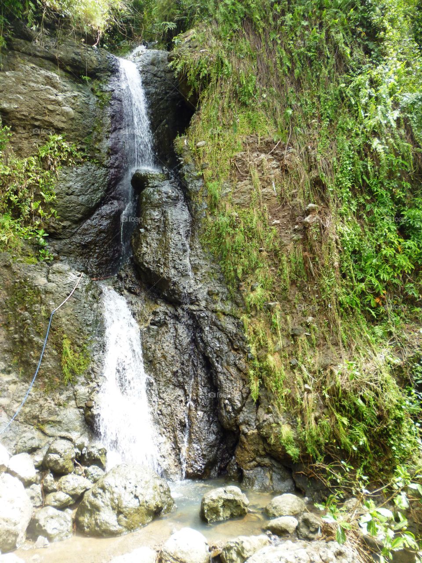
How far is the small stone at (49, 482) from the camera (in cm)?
399.4
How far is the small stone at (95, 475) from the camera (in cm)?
433.2
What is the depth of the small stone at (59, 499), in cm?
385.5
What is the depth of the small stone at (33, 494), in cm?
387.3
